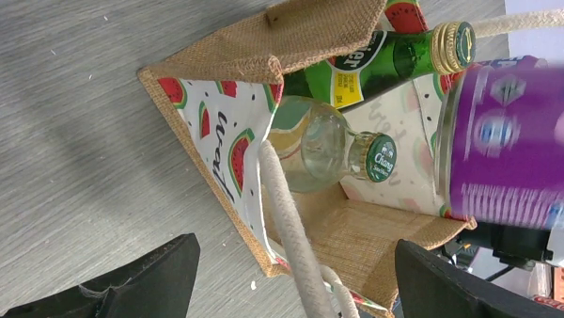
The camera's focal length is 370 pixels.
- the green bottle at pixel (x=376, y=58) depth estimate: 22.9 centimetres
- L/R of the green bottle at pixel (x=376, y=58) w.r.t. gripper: right
